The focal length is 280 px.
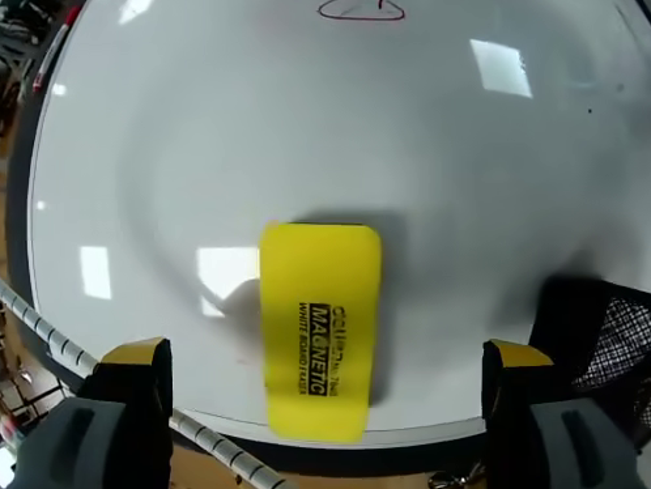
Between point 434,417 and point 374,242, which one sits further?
point 434,417

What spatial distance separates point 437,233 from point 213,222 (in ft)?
0.382

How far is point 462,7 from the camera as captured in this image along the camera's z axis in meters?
0.115

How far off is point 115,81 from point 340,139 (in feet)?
0.631

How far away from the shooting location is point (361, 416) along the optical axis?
11.2 centimetres

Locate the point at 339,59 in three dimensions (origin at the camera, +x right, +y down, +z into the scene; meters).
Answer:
(0.007, -0.102, 0.127)

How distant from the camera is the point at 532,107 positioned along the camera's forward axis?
0.117 meters

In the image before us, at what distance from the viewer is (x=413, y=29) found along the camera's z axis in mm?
121

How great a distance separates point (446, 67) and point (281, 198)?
11.9cm

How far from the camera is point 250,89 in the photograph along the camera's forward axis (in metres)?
0.133

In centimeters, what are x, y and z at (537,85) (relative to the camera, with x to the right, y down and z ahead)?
(13.7, -9.8, 11.4)

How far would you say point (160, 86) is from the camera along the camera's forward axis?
5.47 inches

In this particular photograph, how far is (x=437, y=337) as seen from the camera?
133mm

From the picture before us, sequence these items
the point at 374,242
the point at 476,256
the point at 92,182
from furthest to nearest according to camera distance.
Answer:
the point at 92,182 > the point at 476,256 > the point at 374,242

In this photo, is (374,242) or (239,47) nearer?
(374,242)

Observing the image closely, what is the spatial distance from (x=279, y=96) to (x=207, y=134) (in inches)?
1.82

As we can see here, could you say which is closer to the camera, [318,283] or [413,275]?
[318,283]

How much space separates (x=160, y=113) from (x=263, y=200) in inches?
3.83

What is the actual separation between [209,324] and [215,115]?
0.120 metres

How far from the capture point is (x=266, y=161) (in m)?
0.135

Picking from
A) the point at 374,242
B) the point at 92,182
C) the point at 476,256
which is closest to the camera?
the point at 374,242

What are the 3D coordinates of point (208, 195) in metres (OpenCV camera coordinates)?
(-0.064, -0.026, 0.139)

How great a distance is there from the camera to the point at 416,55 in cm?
12.3
